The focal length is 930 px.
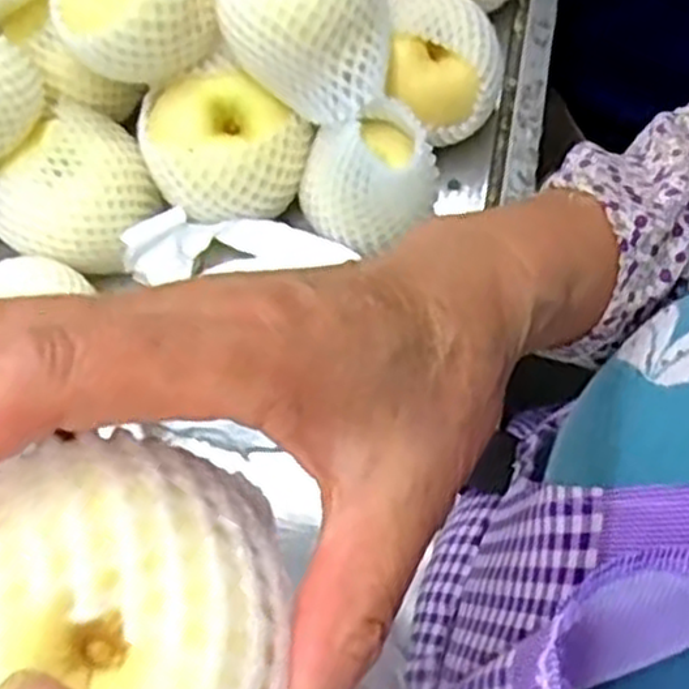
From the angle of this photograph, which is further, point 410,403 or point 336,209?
point 336,209

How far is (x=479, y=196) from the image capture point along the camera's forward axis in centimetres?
60.3

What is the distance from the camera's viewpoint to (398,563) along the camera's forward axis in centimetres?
20.8

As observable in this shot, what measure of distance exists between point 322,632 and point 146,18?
0.377m

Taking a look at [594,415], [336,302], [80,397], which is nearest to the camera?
[80,397]

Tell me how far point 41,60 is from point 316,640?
446 mm

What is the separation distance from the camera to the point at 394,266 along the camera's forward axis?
236 mm

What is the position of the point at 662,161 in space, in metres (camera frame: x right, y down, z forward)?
(0.108, -0.062, 0.307)

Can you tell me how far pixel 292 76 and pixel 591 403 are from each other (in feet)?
0.974

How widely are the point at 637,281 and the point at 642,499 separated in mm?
76

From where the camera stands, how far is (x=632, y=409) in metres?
0.253

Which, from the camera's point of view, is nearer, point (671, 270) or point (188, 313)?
point (188, 313)

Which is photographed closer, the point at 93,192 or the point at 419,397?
the point at 419,397

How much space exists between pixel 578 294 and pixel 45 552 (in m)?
0.156

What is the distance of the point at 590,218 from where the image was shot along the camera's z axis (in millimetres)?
276

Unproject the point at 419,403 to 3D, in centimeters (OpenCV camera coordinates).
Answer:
(1.7, 1.3, 21.5)

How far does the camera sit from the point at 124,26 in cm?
48.3

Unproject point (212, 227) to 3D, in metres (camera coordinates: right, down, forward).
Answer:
(-0.079, -0.070, 0.558)

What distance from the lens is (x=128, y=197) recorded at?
542 mm

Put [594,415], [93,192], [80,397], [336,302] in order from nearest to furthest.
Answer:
[80,397] → [336,302] → [594,415] → [93,192]

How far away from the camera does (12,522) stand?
183 millimetres

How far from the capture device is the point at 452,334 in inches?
8.81

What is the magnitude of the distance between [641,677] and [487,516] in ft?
0.667
